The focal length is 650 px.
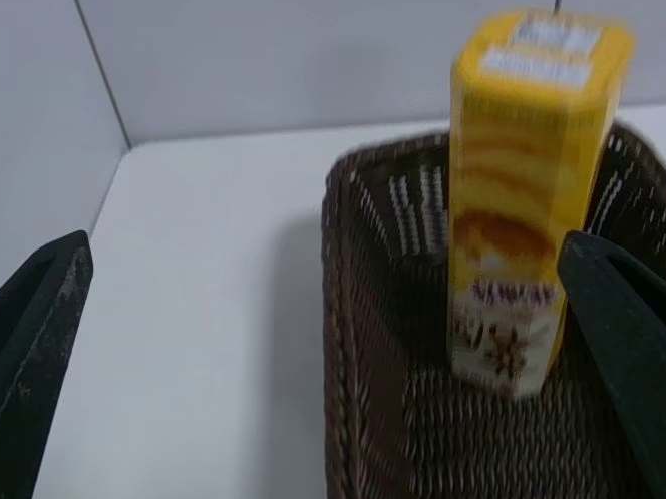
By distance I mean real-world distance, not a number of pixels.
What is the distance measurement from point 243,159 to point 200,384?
231 millimetres

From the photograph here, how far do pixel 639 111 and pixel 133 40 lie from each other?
0.443 m

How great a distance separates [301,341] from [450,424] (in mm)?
116

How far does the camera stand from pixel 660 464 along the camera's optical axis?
0.094 m

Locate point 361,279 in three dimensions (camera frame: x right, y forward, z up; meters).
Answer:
(0.016, 0.380, -0.017)

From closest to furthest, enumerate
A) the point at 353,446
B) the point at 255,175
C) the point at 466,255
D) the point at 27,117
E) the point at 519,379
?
the point at 353,446 → the point at 466,255 → the point at 519,379 → the point at 27,117 → the point at 255,175

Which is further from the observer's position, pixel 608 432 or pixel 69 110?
pixel 69 110

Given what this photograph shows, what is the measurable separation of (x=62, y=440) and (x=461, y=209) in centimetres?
30.3

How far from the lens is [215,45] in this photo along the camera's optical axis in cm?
56.1

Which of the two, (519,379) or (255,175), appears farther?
(255,175)

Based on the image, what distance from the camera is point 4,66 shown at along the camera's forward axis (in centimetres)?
42.6

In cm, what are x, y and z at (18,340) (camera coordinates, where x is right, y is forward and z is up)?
(-4.3, 8.5, -1.2)

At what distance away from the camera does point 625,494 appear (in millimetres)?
362

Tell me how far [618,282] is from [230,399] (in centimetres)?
35.5

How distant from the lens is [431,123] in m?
0.618

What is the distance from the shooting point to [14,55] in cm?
43.9

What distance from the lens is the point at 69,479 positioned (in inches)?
15.74

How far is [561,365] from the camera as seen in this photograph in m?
0.417

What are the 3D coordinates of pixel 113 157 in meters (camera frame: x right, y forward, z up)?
(-0.208, 0.595, 0.087)

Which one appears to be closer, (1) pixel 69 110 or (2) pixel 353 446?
(2) pixel 353 446

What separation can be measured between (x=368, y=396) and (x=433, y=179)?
18.0 centimetres

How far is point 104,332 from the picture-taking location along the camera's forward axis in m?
0.473

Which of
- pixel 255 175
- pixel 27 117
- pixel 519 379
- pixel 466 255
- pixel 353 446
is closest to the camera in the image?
pixel 353 446
